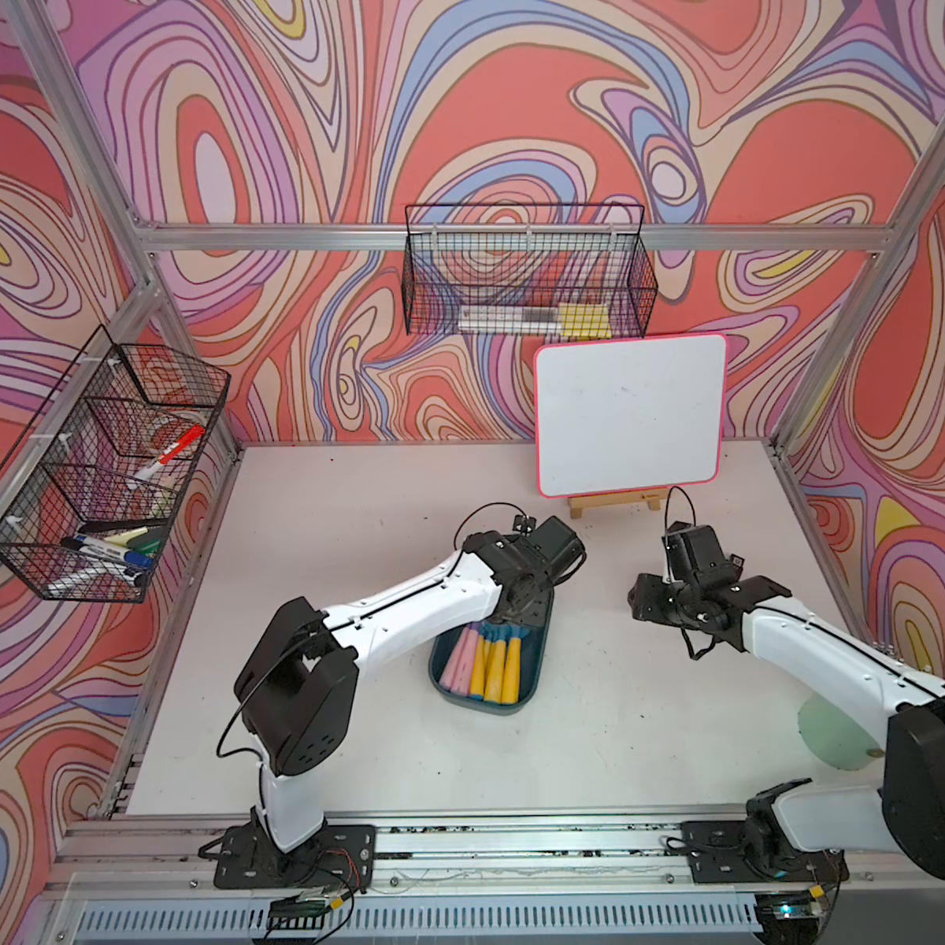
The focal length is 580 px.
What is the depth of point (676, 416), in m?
1.050
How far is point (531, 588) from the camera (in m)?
0.625
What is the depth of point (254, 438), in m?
1.252
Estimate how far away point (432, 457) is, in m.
1.237
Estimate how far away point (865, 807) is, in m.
0.514
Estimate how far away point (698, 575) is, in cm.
68.8
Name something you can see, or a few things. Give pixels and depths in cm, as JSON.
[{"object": "pink framed whiteboard", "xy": [630, 413], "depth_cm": 102.6}]
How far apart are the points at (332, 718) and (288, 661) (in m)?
0.062
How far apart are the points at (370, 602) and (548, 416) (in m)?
0.600
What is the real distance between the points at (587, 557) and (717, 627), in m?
0.164
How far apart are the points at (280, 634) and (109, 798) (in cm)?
60.3
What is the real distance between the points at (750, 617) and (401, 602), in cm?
36.2
